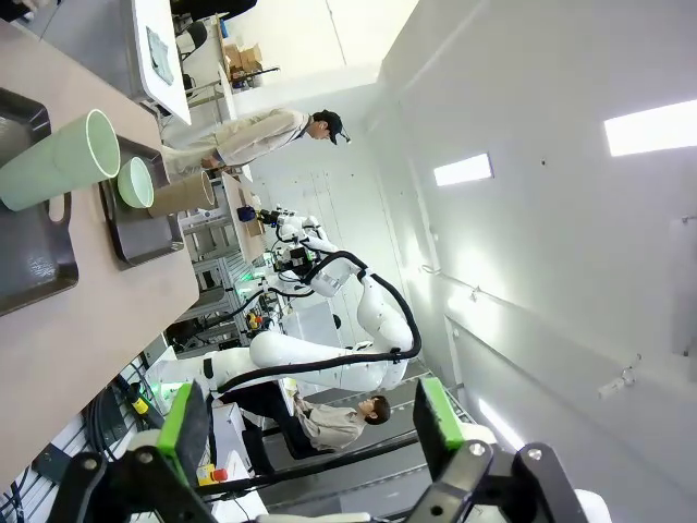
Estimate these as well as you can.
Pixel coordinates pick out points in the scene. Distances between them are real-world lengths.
[INFO] measured distance the spot at <478, 458> to the spot at <457, 128>: 3.2 metres
[INFO] closer one (the spot at <457, 128>, the spot at <508, 94>): the spot at <508, 94>
[INFO] the spot at <164, 69> vs the spot at <144, 241> closest: the spot at <144, 241>
[INFO] depth reading for the spot at <478, 458>: 0.1 metres
[INFO] the spot at <172, 303> depth estimate: 0.9 metres
[INFO] distance from camera to the spot at <361, 99>: 4.5 metres
[INFO] the spot at <164, 69> / the spot at <361, 99> distance: 3.6 metres
